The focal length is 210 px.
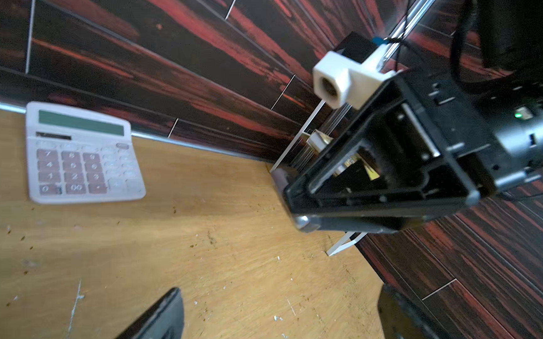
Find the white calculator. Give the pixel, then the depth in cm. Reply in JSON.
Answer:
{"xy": [81, 153], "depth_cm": 31.1}

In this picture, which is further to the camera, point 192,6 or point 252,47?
point 252,47

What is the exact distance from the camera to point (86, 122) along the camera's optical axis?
0.338 meters

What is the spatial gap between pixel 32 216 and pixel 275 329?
0.331m

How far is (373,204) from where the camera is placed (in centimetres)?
10.5

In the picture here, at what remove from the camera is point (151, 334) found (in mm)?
75

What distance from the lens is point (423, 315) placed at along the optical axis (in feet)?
0.232

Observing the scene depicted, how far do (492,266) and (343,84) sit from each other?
0.658m

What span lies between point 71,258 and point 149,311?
0.237m

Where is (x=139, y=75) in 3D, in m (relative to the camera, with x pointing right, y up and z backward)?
(-0.246, 0.164, -0.410)

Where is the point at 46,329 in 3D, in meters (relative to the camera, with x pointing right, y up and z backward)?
(-0.198, -0.132, -0.187)

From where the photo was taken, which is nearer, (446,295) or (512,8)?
(512,8)

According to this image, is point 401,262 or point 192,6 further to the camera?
point 401,262

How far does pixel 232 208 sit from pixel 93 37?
350mm

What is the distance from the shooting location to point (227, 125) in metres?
0.596

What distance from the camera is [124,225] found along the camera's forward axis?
0.293 meters

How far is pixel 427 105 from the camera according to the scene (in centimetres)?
9.5

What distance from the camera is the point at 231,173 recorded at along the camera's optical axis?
0.547 metres
